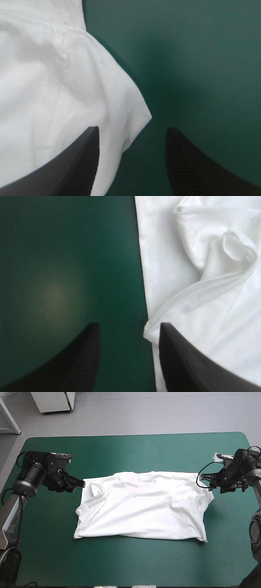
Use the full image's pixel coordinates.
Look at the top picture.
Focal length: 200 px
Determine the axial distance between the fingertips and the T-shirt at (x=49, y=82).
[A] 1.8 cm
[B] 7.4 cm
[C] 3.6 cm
[B] 7.4 cm
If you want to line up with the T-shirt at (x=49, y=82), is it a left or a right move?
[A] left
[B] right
[A] left
